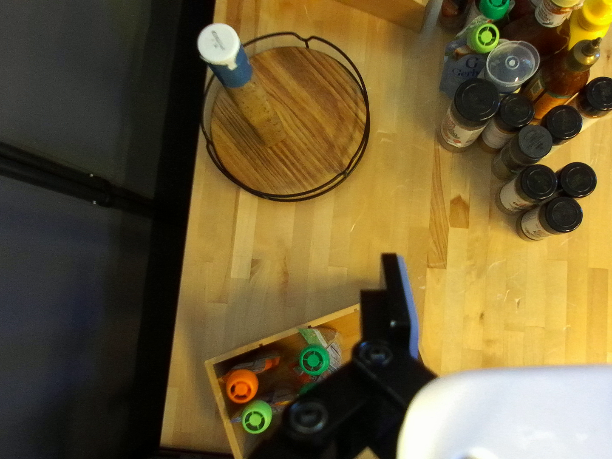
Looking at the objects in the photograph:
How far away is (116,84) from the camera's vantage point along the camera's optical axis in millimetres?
773

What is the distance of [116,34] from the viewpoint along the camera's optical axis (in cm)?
76.4

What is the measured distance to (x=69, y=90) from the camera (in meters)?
0.672

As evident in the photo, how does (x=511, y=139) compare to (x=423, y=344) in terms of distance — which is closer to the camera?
(x=511, y=139)

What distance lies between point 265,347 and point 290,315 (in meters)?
0.062

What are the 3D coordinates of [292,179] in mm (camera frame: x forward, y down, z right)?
(644, -71, -18)

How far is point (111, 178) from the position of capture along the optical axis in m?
0.780

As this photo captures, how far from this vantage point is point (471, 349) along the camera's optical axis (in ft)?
1.981

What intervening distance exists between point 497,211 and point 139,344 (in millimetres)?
671

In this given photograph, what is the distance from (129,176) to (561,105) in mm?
697

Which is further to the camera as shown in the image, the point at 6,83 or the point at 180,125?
the point at 180,125

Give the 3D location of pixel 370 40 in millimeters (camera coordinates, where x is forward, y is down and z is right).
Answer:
(683, -289, 99)

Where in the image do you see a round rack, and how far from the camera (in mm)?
(320,127), 648 mm

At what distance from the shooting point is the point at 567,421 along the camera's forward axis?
0.067 metres

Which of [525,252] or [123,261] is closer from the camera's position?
[525,252]

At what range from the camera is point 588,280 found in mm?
595

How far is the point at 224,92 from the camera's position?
26.63 inches

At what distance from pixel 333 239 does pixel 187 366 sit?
0.277m
